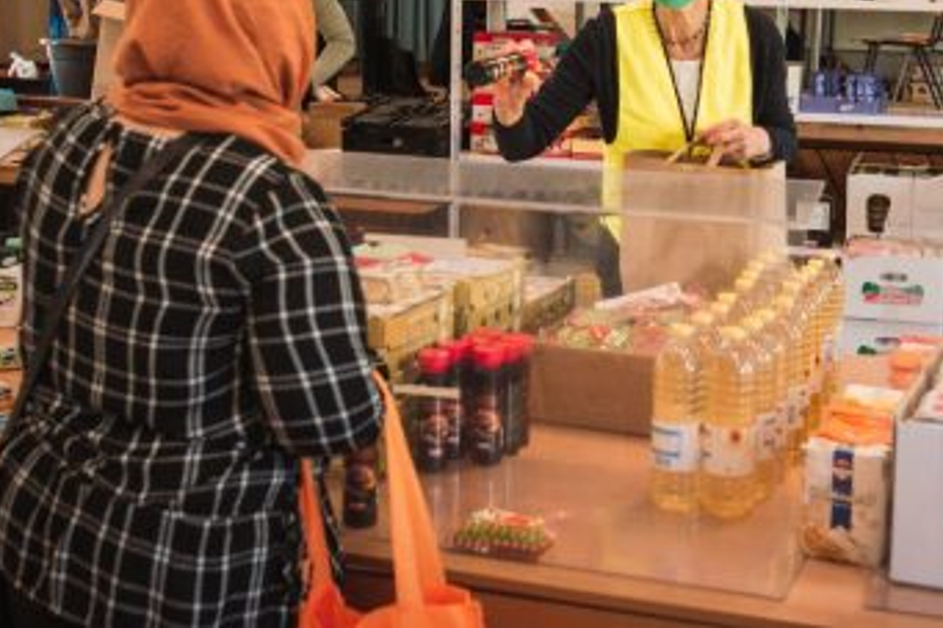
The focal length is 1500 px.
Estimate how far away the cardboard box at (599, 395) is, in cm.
212.1
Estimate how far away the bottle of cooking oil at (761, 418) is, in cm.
186.3
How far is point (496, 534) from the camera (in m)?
1.817
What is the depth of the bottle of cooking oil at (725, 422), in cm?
181.7
